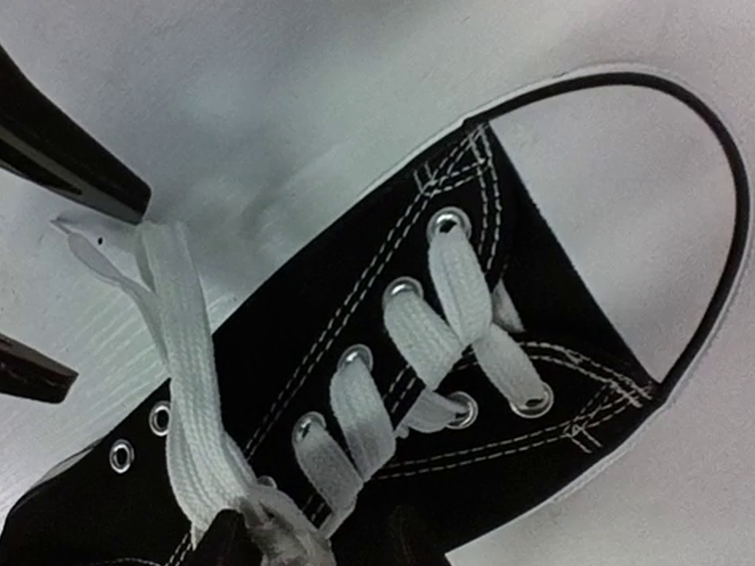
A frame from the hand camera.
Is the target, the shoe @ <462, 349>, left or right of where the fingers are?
right

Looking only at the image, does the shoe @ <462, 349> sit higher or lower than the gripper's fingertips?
higher

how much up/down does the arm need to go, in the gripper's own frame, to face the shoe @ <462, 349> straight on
up: 2.7 centimeters

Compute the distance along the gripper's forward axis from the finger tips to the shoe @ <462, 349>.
1.9 centimeters

